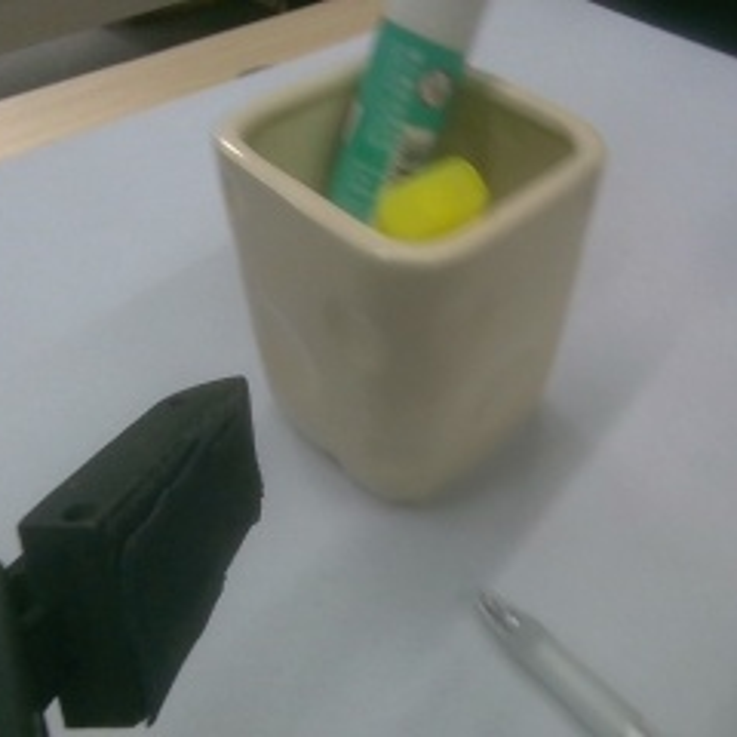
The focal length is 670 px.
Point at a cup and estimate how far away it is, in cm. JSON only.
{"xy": [406, 330], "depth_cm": 15.2}
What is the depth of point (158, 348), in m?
0.256
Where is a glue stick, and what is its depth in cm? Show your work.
Pixel: (416, 72)
Edge pixels: (361, 89), (445, 119)
Size in pixels = sqrt((445 - 361)^2 + (119 - 89)^2) = 89 px
True size: about 2.4 cm
Distance = focal length * true size / size in pixels = 670 * 2.4 / 89 = 18.1 cm
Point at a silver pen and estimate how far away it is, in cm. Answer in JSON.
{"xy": [594, 704], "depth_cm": 17.6}
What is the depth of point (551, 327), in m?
0.204
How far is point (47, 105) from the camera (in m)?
0.403
